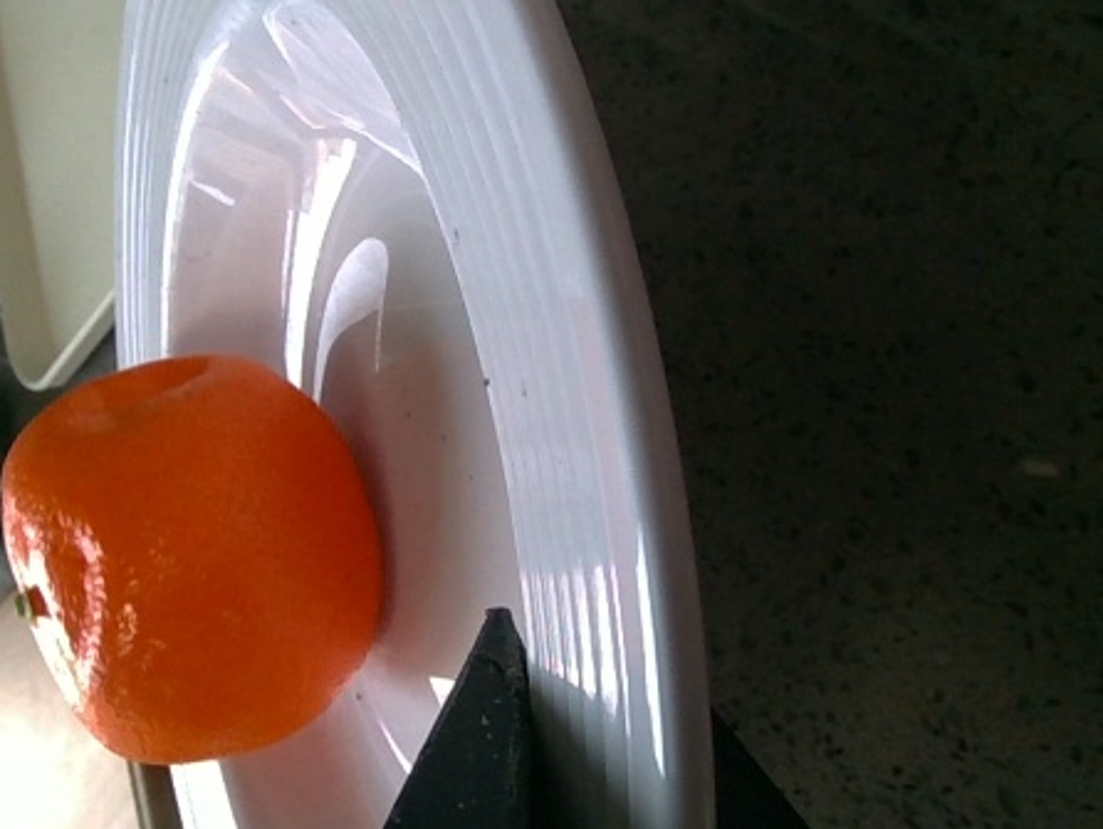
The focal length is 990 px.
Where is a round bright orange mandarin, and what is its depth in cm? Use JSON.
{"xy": [184, 503], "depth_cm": 14.6}
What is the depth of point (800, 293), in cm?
14.8
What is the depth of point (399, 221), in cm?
14.9
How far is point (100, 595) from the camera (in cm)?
14.3
